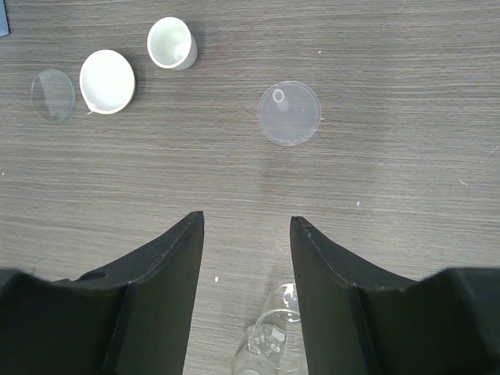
Question: Relative to the gripper, how far over to the left or right is the small white cup located at (173, 50)?
Answer: Left: 76 millimeters

Question: Quick check: fingertips to the small white cup located at (173, 50), along the approach axis, how far?
Answer: 217 millimeters

